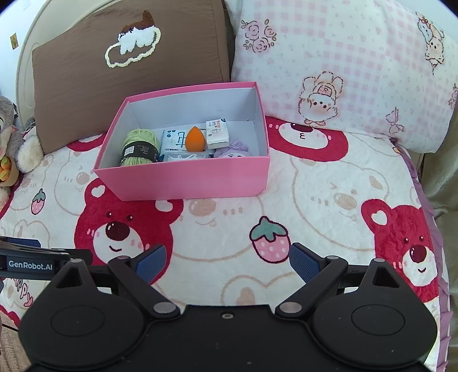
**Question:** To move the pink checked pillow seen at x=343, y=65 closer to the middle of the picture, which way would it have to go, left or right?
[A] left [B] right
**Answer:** A

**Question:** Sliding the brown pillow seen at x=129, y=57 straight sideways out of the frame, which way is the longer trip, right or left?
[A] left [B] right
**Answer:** B

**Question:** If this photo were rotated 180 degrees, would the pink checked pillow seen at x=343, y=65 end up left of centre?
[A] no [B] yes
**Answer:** B

